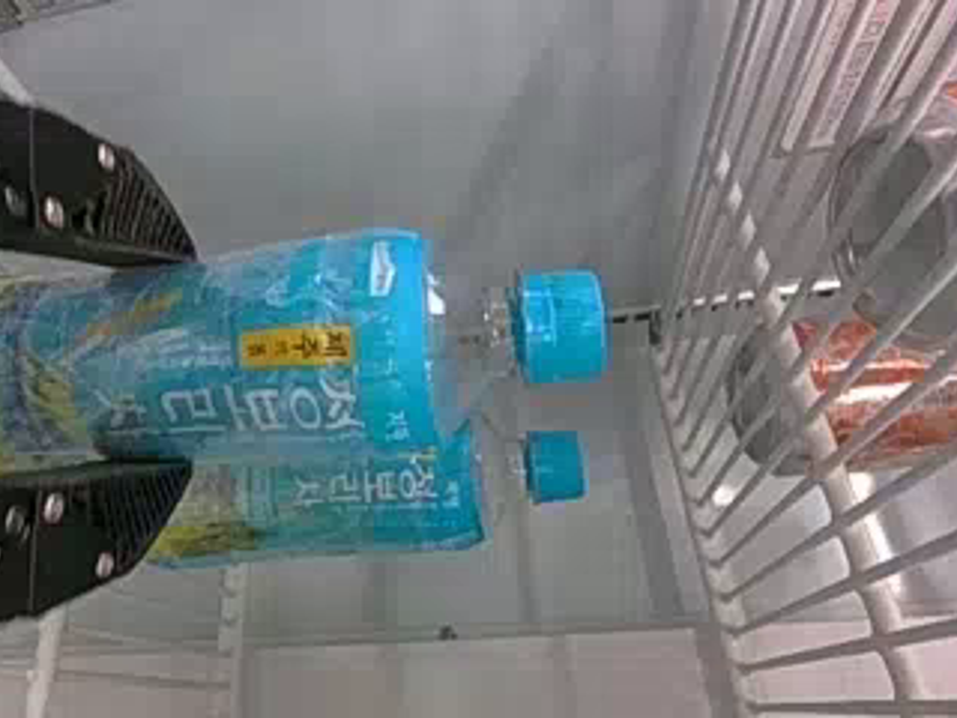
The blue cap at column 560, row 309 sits 17.7 centimeters from the camera.
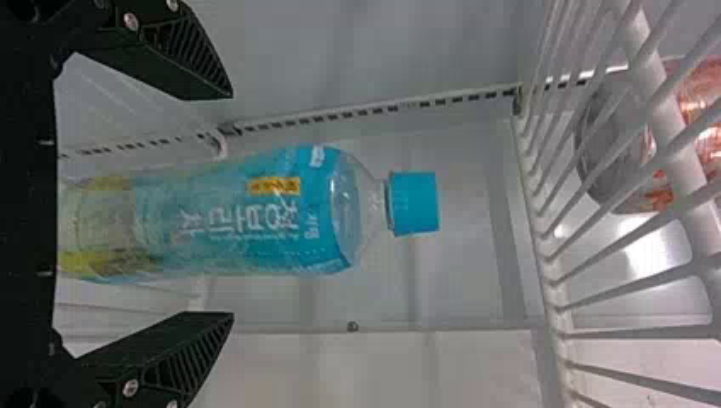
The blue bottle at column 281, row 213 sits 16.2 centimeters from the camera.
